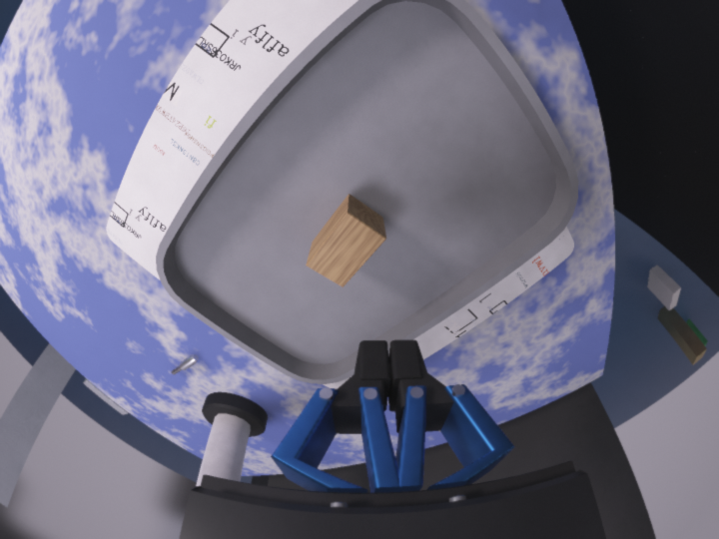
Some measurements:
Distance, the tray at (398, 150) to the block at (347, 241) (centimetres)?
roughly 7 centimetres

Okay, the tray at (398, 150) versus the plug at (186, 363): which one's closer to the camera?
the tray

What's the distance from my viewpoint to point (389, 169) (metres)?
roughly 0.19 metres

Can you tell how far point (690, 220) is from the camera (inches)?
roughly 12 inches

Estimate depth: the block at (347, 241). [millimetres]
roughly 178 millimetres

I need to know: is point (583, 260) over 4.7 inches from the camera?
yes

